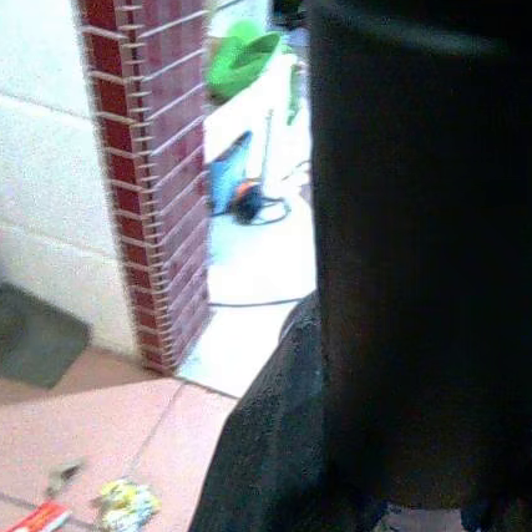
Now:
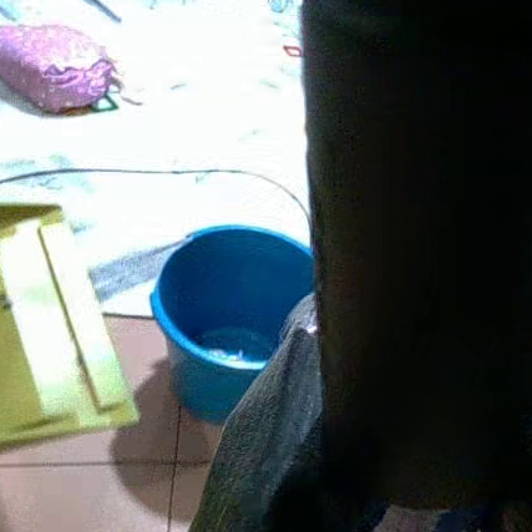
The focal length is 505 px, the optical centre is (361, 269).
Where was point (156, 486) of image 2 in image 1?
out of view
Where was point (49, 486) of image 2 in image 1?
out of view
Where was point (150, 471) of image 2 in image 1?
out of view
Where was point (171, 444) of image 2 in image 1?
out of view
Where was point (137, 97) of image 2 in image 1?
hidden
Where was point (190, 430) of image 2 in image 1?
out of view
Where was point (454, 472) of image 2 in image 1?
on the gripper
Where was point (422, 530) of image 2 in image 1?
on the gripper
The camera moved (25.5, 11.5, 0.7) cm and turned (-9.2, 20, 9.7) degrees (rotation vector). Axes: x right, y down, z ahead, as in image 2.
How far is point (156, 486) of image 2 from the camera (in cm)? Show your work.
Same point in image 1: out of view, so can't triangulate
Estimated depth ~ 79.9 cm
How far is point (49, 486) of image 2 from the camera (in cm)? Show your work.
Same point in image 1: out of view, so can't triangulate
Estimated depth ~ 75.6 cm
